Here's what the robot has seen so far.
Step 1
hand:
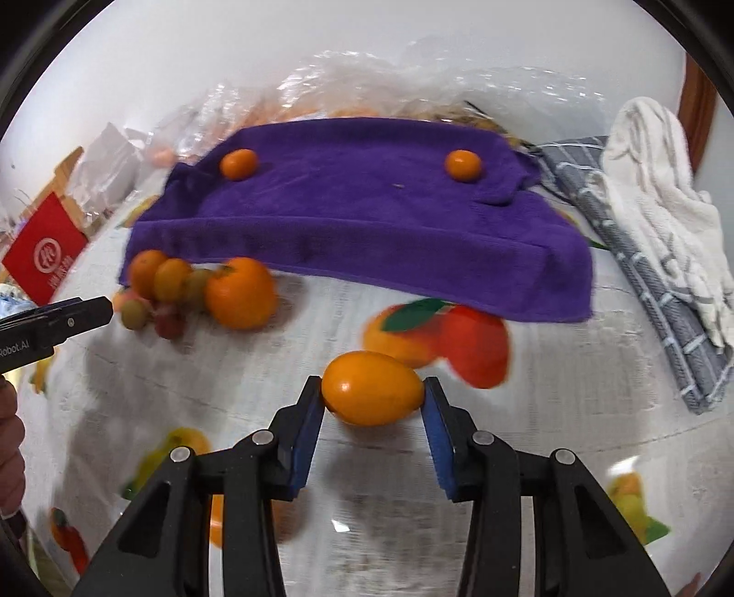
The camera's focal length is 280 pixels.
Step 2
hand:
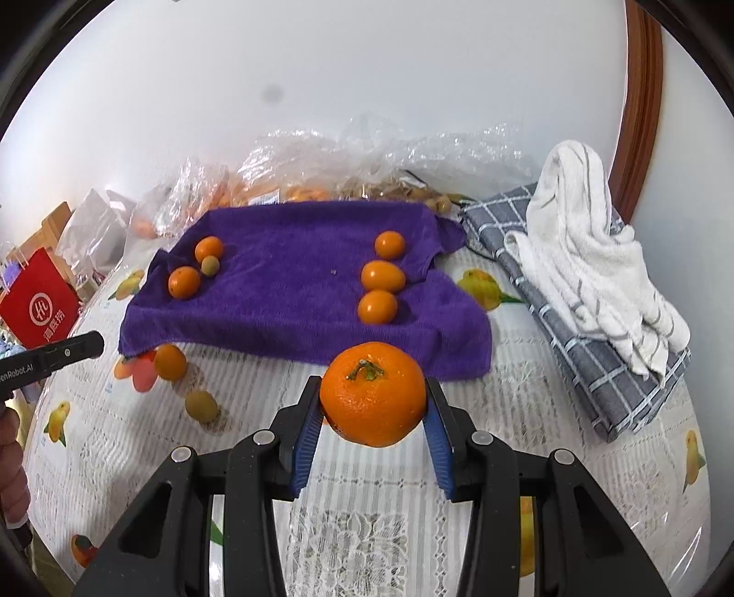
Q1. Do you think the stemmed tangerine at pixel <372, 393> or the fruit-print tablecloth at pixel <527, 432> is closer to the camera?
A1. the stemmed tangerine

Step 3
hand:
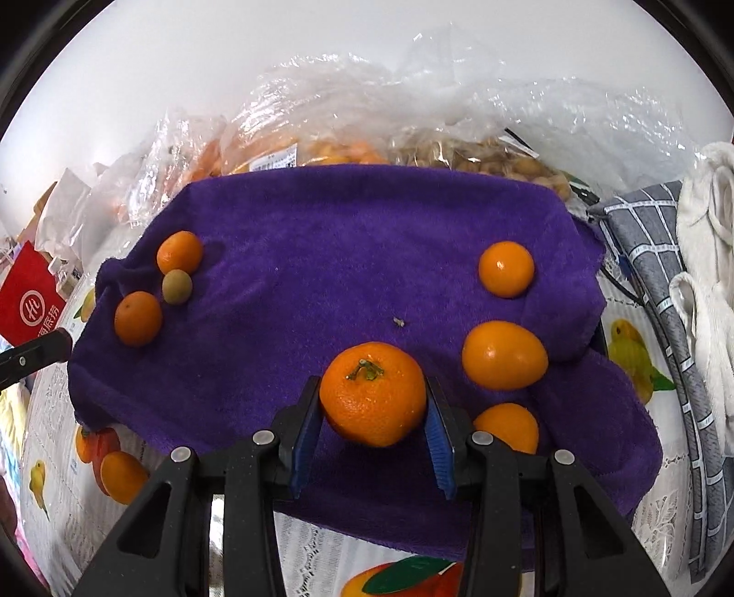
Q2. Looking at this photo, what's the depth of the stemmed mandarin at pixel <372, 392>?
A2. 9.3 cm

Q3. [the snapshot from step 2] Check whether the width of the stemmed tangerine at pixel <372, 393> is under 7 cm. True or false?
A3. true

